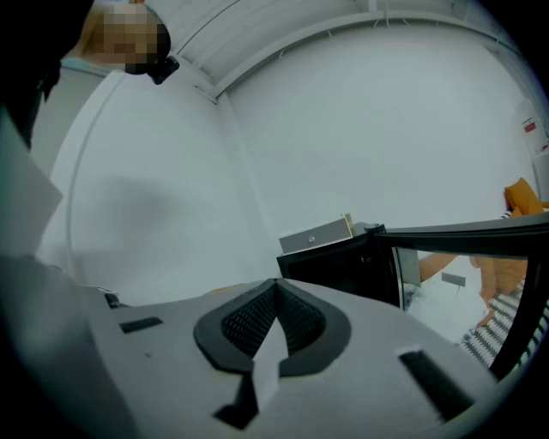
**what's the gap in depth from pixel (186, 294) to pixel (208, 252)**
About 17.0 centimeters

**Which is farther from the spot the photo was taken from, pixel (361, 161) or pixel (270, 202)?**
Pixel (270, 202)

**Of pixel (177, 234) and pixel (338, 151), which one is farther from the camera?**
Pixel (338, 151)

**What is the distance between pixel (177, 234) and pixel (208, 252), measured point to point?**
About 17.2 centimeters

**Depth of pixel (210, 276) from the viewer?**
About 55.9 centimeters

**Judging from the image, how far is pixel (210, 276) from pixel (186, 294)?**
About 14.5 centimeters

